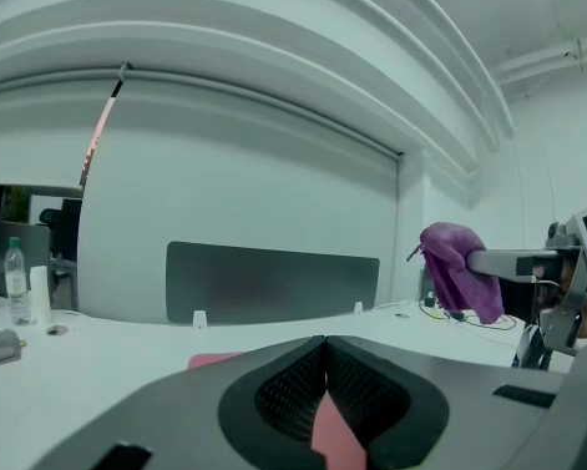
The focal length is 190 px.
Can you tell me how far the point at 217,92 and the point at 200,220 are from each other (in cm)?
60.9

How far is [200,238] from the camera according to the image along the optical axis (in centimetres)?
76.1

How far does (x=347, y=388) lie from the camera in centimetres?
7.7

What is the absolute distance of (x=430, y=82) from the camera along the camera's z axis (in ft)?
3.210

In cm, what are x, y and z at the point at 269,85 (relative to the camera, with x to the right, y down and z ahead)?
(-13.4, -72.0, 78.9)

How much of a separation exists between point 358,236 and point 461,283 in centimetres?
92.4

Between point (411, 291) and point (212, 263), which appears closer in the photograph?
point (212, 263)

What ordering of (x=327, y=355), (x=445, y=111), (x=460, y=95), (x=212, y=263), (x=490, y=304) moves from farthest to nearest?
(x=445, y=111), (x=460, y=95), (x=212, y=263), (x=490, y=304), (x=327, y=355)

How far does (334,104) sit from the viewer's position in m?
0.869

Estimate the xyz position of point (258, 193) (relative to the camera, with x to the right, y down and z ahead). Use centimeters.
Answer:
(-16.0, -18.7, 85.3)

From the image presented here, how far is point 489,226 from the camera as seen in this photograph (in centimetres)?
123.1

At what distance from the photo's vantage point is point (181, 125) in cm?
72.3

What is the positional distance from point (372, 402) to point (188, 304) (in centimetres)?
56.4

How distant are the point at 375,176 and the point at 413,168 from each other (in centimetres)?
29.7

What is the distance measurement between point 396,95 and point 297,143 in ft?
2.292

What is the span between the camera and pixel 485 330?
1.498 feet

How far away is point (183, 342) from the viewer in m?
0.419

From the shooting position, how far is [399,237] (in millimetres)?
1148

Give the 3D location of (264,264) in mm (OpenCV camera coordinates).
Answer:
(-90, 92, 581)

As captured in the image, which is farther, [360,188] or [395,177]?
[395,177]

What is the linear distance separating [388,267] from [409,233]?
10.66 inches

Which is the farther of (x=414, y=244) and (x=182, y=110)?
(x=414, y=244)

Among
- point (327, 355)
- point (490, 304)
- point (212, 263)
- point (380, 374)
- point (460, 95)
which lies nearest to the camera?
point (380, 374)
